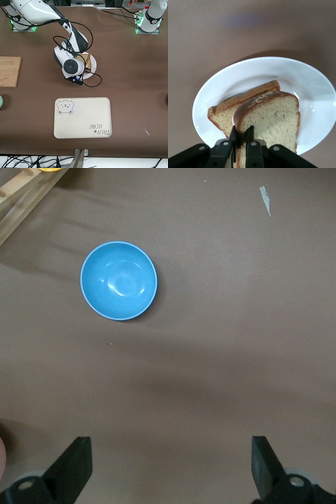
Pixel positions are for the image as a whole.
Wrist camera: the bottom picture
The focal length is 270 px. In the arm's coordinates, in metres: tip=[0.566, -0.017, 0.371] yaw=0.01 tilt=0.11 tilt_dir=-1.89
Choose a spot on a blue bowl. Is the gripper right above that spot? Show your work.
Blue bowl: pixel (118, 281)
Where the gripper would land: (191, 334)
Offset right in the image ≈ -0.134 m
Offset up in the image ≈ 0.104 m
Image right, in the arm's axes = (cos(yaw), sin(yaw)) = (cos(0.01), sin(0.01)) = (1.000, 0.010)
Image up, in the arm's axes = (-sin(yaw), cos(yaw)) = (-0.010, 1.000)
Move = offset right · image right + offset up · image up = -0.134 · (1.000, 0.010) + 0.104 · (-0.010, 1.000) = (-0.135, 0.103) m
Target = tip + move = (0.566, -0.017) + (-0.135, 0.103) = (0.431, 0.086) m
Length of the move = √((-0.135)² + 0.103²) = 0.170 m
Lined up (within 0.02 m)? 0.170 ≥ 0.02, so no
